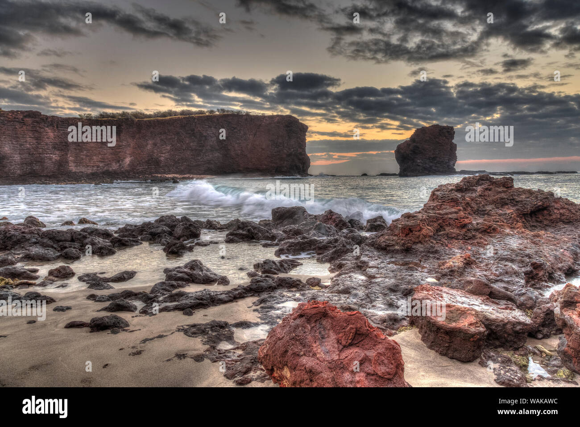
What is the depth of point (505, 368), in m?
2.459
